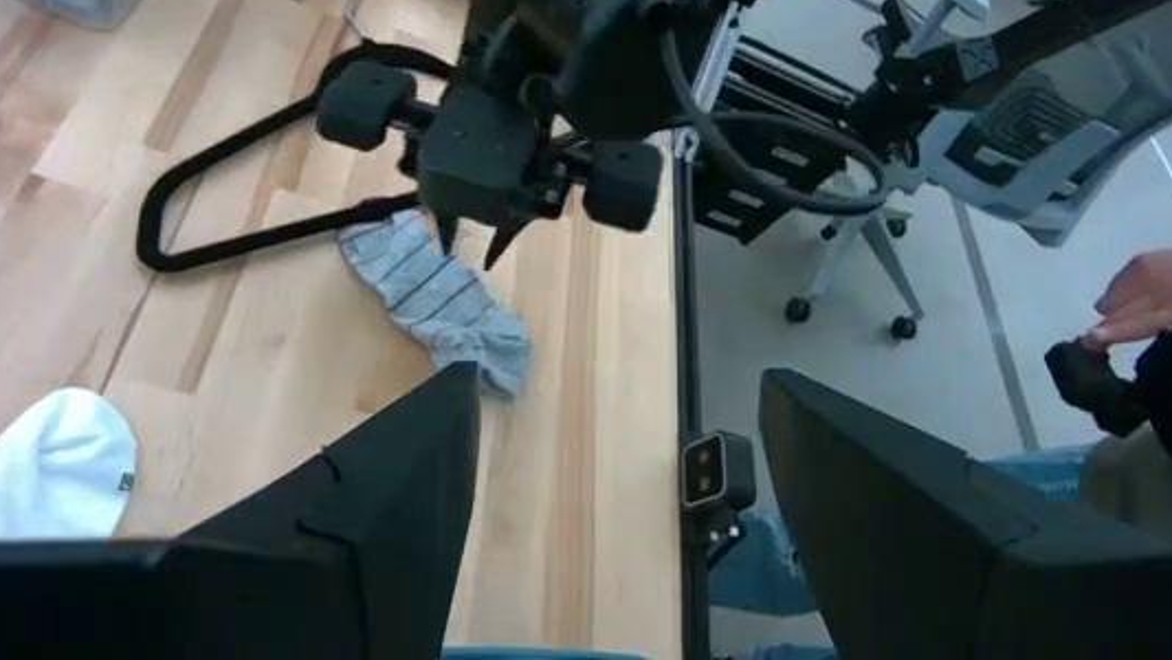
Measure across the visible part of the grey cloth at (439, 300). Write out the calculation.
Physical size ≈ 15.7 cm
Edge pixels: (370, 224), (521, 390)
Size in pixels = sqrt((521 - 370)^2 + (390 - 224)^2) = 224 px
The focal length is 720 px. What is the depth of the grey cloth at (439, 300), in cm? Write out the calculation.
Distance from the camera = focal length * physical size / size in pixels = 720 * 15.7 / 224 = 50.5 cm
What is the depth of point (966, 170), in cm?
165.9
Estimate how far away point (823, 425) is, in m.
0.085
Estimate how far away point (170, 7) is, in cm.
53.4
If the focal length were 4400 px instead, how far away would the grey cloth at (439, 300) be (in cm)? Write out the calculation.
Distance from the camera = focal length * physical size / size in pixels = 4400 * 15.7 / 224 = 308.4 cm
